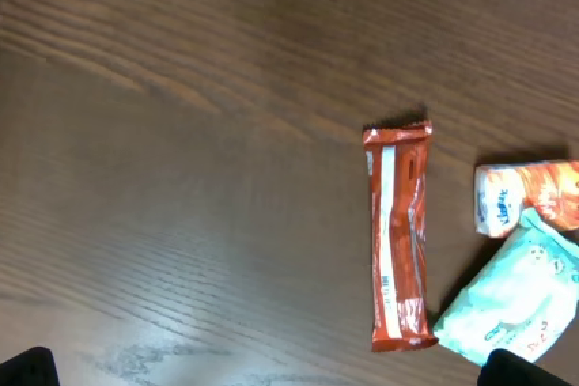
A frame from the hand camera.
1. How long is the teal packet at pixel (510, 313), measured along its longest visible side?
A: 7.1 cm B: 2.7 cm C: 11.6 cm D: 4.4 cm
C
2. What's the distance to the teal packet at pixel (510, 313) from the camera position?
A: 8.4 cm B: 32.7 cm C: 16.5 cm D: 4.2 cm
B
